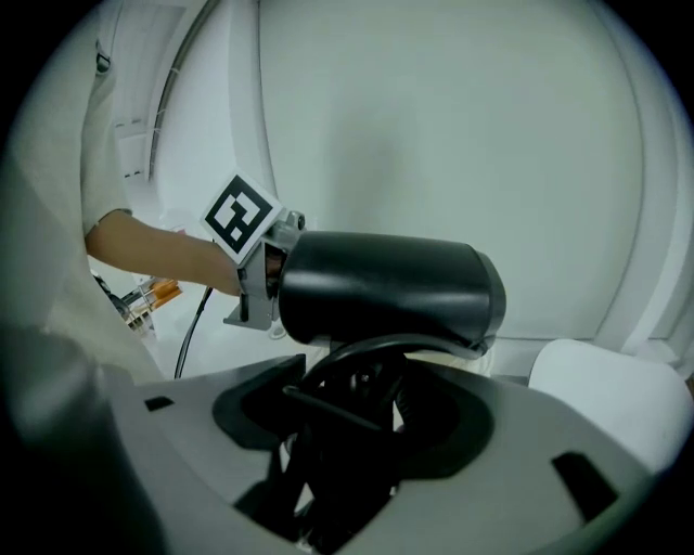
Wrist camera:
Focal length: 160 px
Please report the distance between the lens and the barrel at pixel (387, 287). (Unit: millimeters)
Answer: 86 millimetres
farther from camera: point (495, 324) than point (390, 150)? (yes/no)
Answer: no
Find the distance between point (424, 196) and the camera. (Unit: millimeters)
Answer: 462 millimetres
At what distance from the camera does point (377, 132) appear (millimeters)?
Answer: 425 millimetres
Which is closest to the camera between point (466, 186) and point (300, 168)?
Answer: point (466, 186)
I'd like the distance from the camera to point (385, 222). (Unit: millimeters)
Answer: 558 millimetres
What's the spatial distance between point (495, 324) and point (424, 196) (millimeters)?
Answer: 498 millimetres
